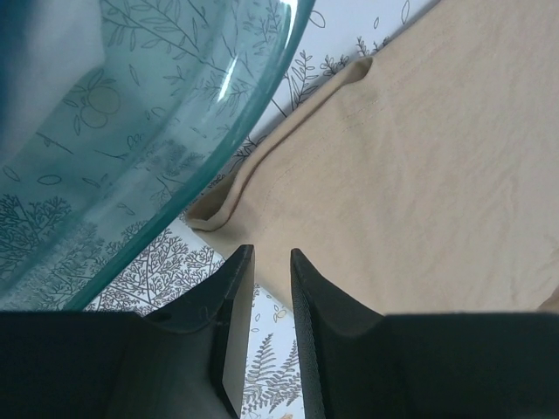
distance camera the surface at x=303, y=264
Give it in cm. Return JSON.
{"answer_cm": 11.7}

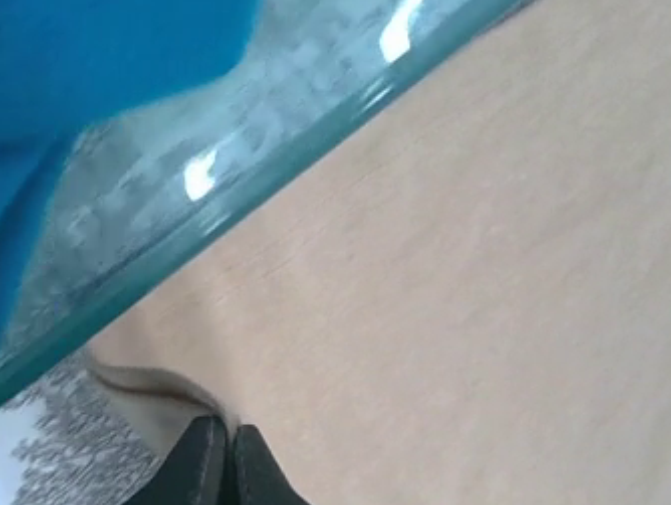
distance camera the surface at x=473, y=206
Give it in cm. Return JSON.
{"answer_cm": 22.3}

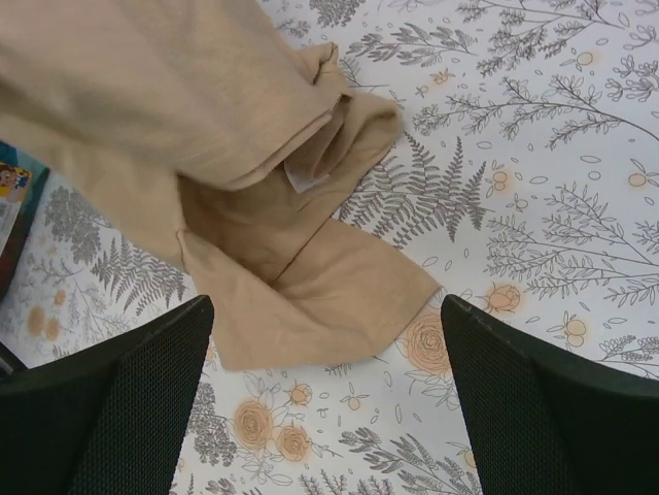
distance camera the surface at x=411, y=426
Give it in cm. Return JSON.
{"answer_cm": 28.3}

